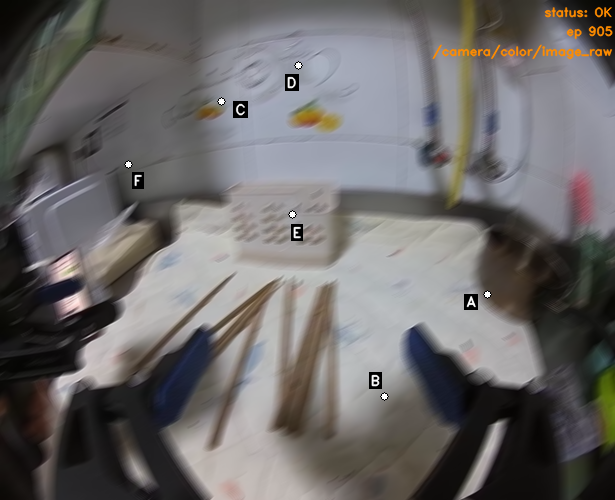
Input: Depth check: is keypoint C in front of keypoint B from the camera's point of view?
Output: Nope.
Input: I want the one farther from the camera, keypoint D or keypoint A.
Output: Keypoint D.
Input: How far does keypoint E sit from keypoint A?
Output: 35.5 centimeters.
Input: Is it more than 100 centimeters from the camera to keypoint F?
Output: Nope.
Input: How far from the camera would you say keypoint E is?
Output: 38.4 centimeters.
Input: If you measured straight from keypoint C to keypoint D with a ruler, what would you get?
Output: 19.0 centimeters.
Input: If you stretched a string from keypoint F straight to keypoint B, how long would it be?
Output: 83.1 centimeters.
